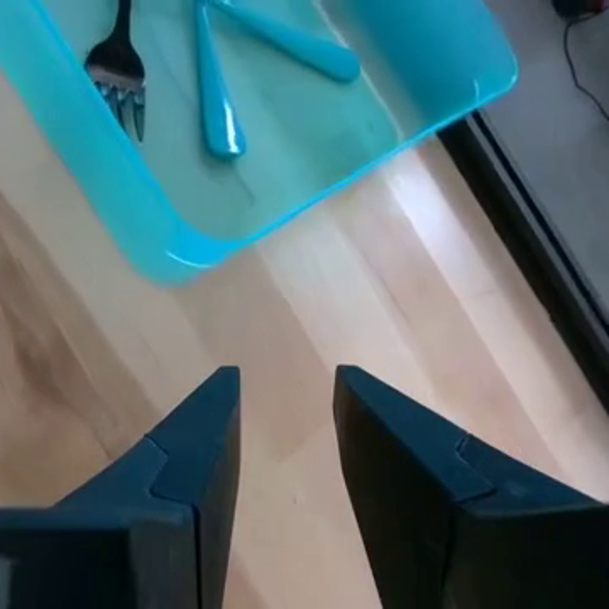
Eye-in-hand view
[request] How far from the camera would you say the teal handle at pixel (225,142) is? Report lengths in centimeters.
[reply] Depth: 23.9 cm.
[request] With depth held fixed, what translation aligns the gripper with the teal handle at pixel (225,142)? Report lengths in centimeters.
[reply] Jog 1.9 cm to the left and 3.6 cm up.
